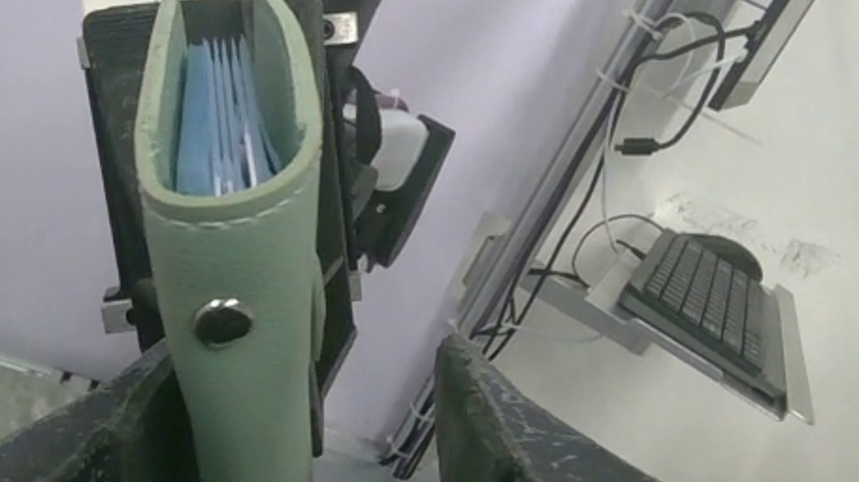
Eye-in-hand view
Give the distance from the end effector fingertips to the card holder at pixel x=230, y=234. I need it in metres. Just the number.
0.05

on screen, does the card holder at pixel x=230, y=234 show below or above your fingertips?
above

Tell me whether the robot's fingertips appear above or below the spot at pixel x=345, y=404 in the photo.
above

